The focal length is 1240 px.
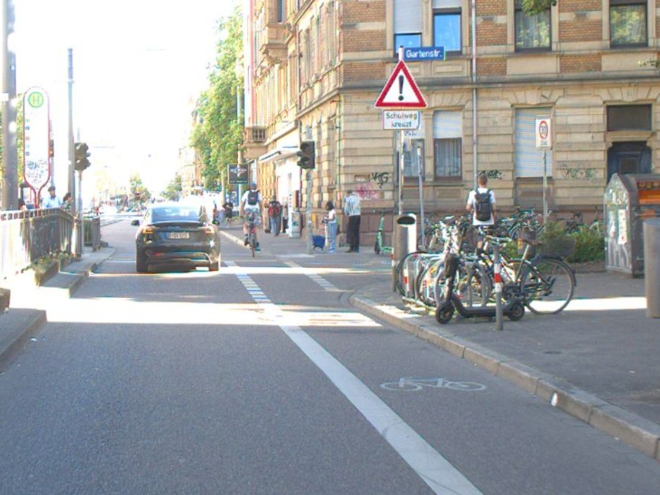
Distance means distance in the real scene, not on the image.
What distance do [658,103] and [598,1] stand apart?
11.2ft

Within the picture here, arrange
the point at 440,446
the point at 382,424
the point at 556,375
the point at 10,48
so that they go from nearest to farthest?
1. the point at 440,446
2. the point at 382,424
3. the point at 556,375
4. the point at 10,48

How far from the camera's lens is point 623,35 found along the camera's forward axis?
126 ft

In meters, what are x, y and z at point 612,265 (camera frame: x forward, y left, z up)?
(24.26, -5.32, -0.33)

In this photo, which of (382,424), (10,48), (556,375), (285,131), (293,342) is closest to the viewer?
(382,424)

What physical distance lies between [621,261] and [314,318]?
8.85m

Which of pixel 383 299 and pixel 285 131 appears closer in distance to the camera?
pixel 383 299

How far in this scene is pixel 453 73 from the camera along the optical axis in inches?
1514

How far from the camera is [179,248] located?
25850mm

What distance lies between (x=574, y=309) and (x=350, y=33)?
78.4 feet

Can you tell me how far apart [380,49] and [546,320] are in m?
24.9

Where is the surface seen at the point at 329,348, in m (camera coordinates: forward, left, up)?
(13.41, 0.01, -1.02)

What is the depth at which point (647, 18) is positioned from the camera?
1486 inches

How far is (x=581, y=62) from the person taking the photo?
3798 centimetres

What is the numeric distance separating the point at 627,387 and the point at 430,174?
29337mm

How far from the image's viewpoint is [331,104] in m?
41.6

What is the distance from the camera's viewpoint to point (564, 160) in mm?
38163

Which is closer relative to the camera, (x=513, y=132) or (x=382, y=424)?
(x=382, y=424)

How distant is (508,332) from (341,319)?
3.59m

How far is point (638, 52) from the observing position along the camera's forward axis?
3721 centimetres

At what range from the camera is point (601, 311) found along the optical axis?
15877 mm

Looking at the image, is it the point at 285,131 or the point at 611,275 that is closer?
the point at 611,275

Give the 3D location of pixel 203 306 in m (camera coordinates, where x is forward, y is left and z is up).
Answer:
(18.53, 1.89, -0.84)
